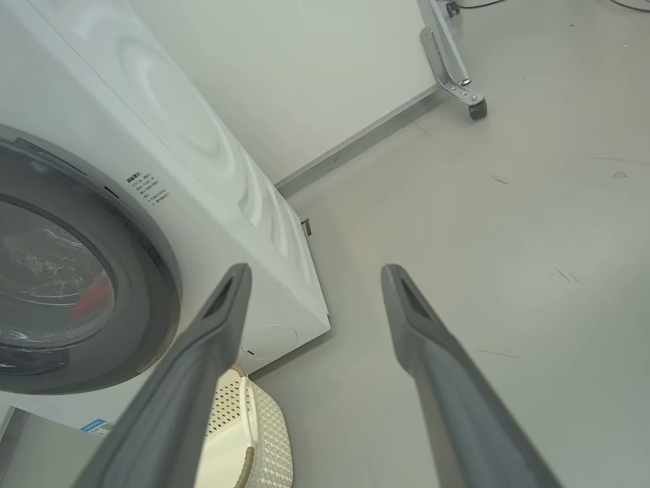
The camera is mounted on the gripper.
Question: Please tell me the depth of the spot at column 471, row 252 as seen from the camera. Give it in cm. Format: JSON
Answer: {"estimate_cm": 62.2}

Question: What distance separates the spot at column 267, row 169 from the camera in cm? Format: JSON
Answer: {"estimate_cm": 100.2}

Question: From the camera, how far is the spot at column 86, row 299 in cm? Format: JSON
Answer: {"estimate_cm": 51.9}

